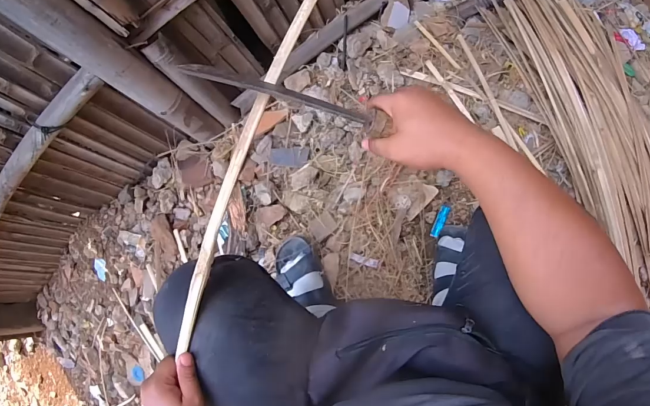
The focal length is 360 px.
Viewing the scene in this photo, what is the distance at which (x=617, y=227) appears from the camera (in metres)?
0.608

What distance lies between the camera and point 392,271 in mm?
707

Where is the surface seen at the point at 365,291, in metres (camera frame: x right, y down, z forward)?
(0.079, 0.177, 0.704)

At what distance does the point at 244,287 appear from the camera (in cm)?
41.0

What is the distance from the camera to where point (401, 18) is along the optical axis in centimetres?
81.0

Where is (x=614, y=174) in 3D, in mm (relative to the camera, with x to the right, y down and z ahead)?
(637, -74, 614)

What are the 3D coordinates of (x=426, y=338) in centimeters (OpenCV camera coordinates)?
(10.0, 13.7, 33.9)

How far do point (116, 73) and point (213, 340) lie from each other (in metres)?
0.472

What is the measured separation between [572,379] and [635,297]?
0.095 m

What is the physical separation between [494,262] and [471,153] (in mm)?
138

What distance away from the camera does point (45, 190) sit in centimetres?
78.6

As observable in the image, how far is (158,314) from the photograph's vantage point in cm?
40.2

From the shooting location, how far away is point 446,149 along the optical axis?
1.096 ft

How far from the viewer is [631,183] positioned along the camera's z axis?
59.0 cm

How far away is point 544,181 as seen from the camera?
0.919 feet
